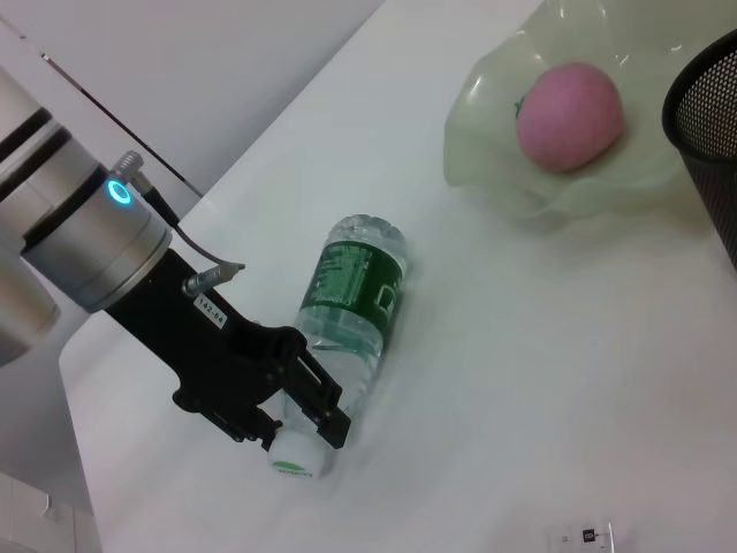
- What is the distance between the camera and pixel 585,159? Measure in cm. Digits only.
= 43.6
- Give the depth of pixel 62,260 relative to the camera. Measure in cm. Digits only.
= 31.6
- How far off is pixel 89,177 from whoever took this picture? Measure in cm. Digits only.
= 31.9
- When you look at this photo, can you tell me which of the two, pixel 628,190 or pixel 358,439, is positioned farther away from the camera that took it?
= pixel 358,439
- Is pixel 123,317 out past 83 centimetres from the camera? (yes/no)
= No
